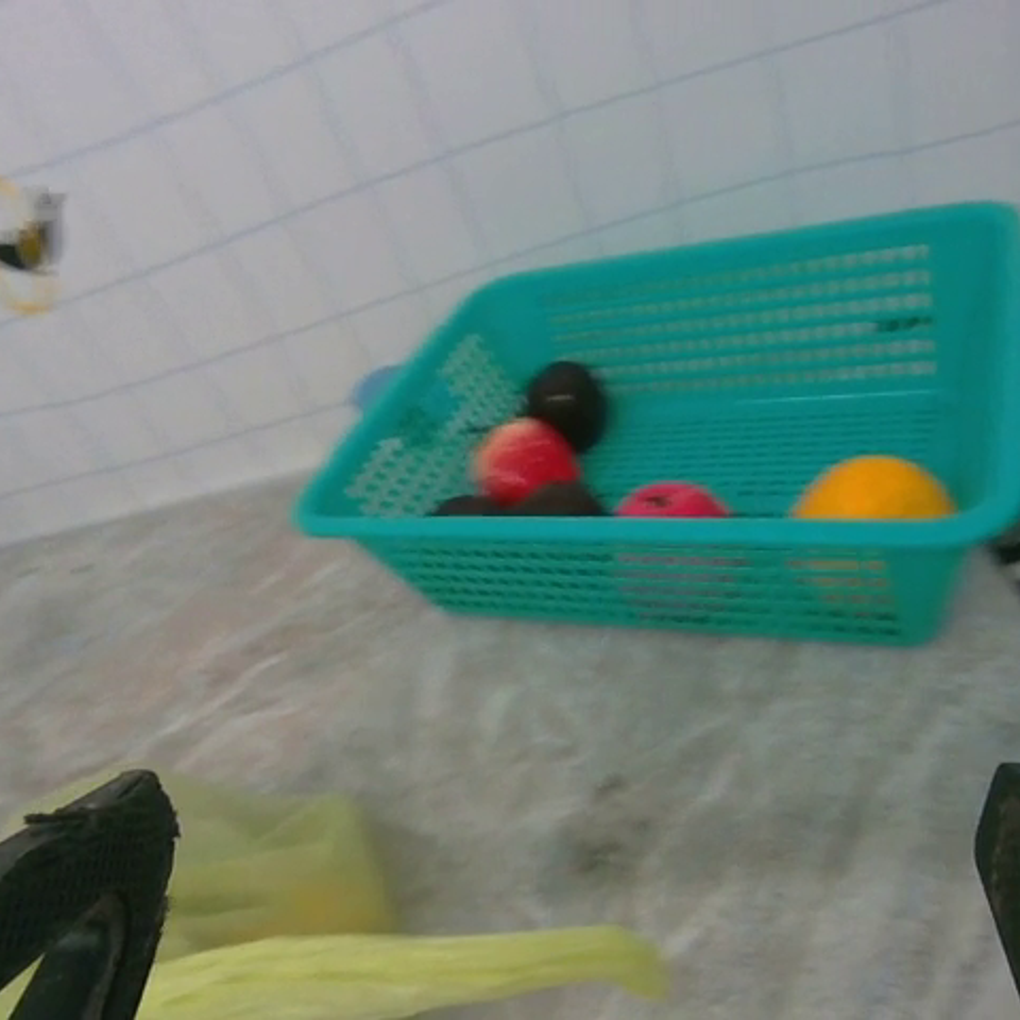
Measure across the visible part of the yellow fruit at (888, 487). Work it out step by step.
Actual span ≈ 5.5 cm
Opposite edges: (808, 487), (942, 487)
Span in the image = 942 - 808 = 134 px
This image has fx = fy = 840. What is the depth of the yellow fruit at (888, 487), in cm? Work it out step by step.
Distance from the camera = focal length × actual span / span in the image = 840 × 5.5 / 134 = 34.5 cm
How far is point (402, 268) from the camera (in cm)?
61.1
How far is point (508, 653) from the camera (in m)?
0.459
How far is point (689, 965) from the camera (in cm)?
30.6
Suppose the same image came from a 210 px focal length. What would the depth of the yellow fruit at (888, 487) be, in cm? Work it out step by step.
Distance from the camera = focal length × actual span / span in the image = 210 × 5.5 / 134 = 8.6 cm
